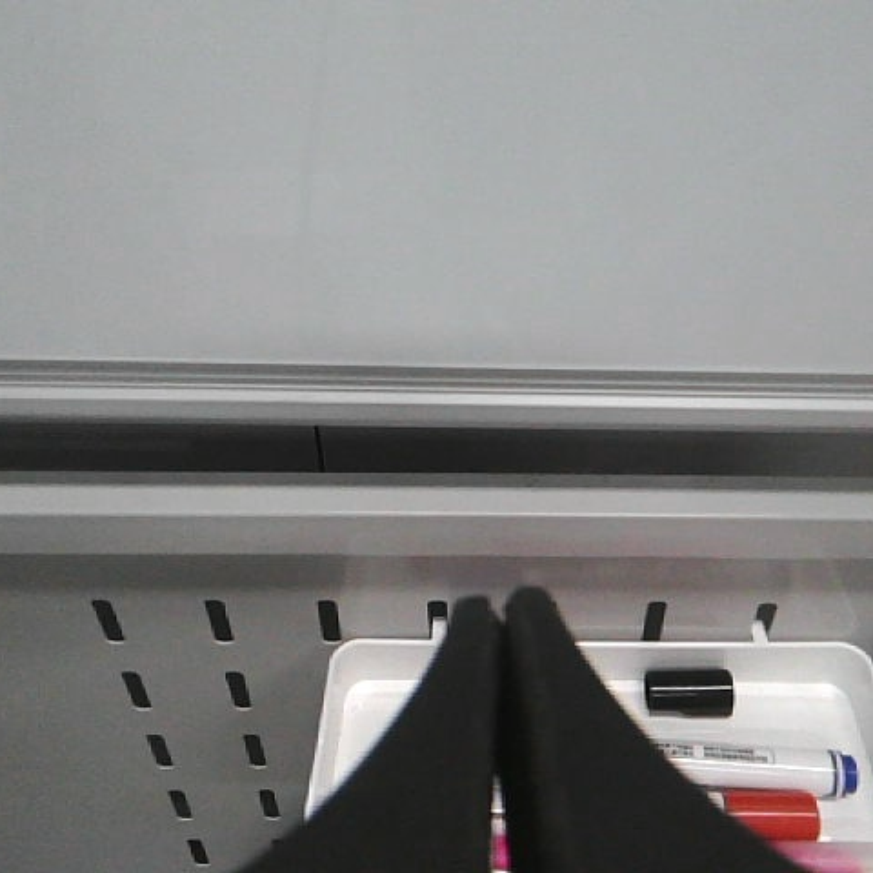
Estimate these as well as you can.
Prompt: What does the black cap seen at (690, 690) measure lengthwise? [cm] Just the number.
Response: 3.3

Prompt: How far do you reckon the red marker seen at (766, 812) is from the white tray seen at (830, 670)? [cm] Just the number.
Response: 6.2

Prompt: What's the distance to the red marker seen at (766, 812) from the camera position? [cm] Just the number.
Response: 30.8

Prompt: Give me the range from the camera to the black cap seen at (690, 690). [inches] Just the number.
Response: 13.3

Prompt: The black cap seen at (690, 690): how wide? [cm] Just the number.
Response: 1.8

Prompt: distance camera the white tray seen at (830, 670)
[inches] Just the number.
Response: 13.5

